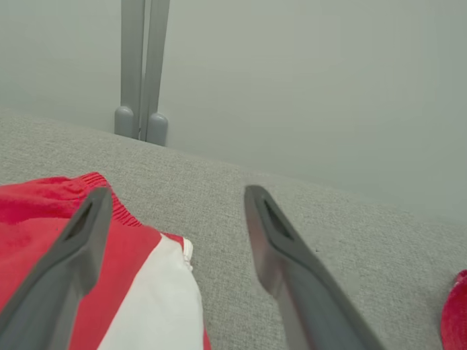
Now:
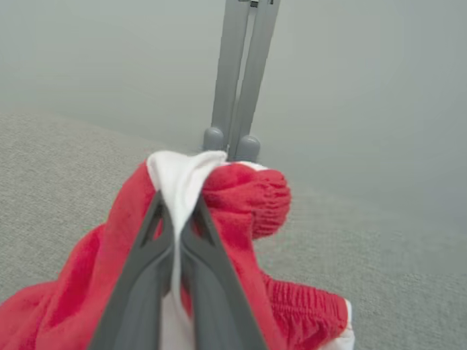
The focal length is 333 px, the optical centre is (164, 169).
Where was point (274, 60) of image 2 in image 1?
[172, 40]
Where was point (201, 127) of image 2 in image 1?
[111, 106]
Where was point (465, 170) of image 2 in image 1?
[339, 137]
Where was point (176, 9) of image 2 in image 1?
out of view
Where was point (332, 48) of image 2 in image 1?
[222, 28]
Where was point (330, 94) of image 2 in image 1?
[223, 72]
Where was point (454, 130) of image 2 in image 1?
[327, 102]
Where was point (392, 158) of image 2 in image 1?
[279, 129]
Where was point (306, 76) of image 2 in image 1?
[202, 55]
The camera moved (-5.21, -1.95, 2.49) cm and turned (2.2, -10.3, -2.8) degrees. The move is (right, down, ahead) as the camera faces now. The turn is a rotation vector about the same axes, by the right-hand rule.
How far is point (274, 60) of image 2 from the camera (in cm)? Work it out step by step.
Match in image 1: (172, 40)
Lens distortion: small
Corrected for the turn = (172, 40) rotated by (-2.2, 10.3, 2.8) degrees = (238, 54)
Parallax in x = 238 - 274 = -36 px
Pixels from centre = 238 - 164 = 74 px
Depth = (focal length * move right - pixels from centre * move ahead) / parallax = (333 * (-5.21) - 74 * 2.49) / (-36) = (-1734.93 - 184.26) / (-36) = -1919.19 / (-36) = 53.3 cm
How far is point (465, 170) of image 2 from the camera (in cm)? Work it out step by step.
Match in image 1: (339, 137)
Lens distortion: too large to triangulate
Estimated depth: about 49.6 cm
